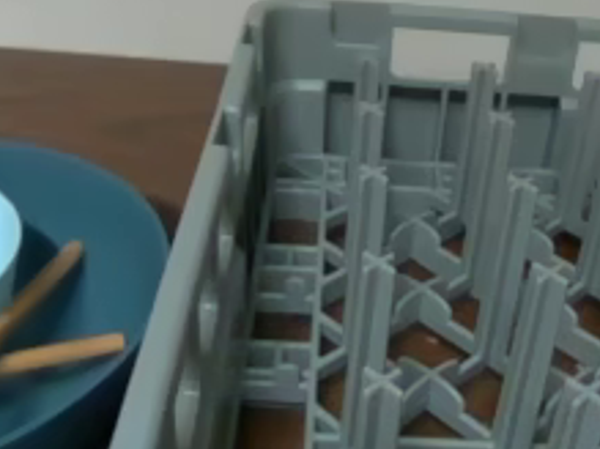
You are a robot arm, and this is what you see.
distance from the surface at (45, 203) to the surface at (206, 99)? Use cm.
The distance is about 19.5 centimetres.

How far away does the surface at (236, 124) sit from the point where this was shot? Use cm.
32.8 centimetres.

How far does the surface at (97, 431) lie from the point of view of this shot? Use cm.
The surface at (97, 431) sits about 31.4 centimetres away.

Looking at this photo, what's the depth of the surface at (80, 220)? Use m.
0.395 metres from the camera.

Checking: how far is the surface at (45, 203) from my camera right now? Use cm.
The depth is 40.3 centimetres.

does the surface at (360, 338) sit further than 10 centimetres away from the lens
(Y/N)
Y

